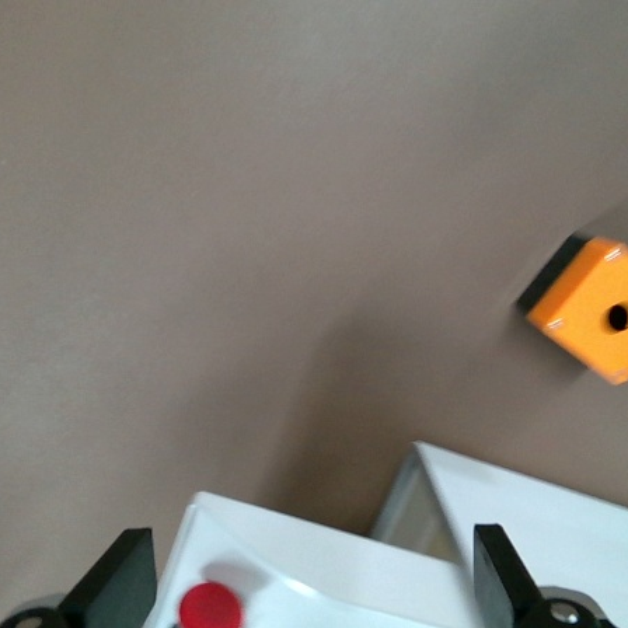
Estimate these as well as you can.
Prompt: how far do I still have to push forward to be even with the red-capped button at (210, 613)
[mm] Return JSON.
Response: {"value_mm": 115}

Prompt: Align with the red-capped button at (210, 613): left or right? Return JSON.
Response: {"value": "left"}

